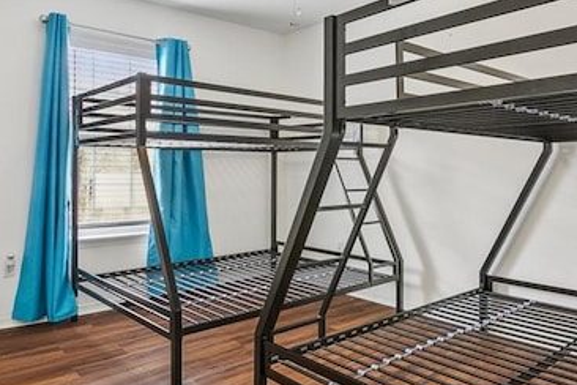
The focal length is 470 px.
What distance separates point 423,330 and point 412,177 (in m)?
1.63

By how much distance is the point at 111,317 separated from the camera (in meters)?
3.36

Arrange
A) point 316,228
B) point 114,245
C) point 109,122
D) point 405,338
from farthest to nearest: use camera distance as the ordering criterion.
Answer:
point 316,228 > point 114,245 > point 109,122 > point 405,338

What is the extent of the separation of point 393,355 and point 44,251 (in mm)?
2402

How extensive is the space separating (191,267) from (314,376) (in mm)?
2133

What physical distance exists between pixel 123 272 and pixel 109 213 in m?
0.51

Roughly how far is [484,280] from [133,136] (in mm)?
2250

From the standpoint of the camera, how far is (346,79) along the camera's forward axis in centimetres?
167

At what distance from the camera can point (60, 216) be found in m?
3.16

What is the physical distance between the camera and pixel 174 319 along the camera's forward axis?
2.23 m

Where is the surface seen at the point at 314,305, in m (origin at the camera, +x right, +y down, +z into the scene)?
(0.19, 0.88, 3.75)

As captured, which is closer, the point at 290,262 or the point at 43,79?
the point at 290,262

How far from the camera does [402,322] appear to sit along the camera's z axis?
7.89ft

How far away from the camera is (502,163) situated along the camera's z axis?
325 centimetres

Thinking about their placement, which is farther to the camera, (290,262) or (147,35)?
(147,35)

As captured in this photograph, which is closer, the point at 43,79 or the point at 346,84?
the point at 346,84

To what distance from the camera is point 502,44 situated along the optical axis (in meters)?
1.26

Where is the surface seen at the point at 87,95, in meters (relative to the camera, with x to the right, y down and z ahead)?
(-1.33, -0.64, 3.01)

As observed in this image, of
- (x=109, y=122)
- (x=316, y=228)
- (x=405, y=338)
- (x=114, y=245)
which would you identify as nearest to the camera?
(x=405, y=338)

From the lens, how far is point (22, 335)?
9.61ft

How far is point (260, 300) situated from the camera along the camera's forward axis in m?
2.91

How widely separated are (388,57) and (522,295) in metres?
1.96

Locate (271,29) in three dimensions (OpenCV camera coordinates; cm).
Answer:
(-17, -155, 447)
